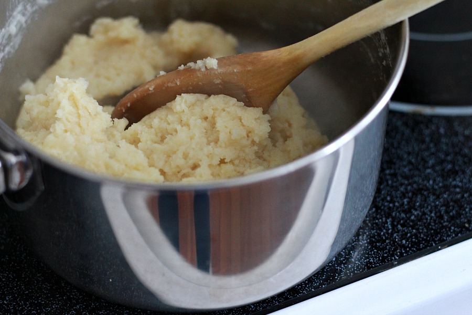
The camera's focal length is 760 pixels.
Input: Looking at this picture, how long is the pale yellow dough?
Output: about 6.1in
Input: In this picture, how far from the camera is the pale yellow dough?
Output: about 15.2in
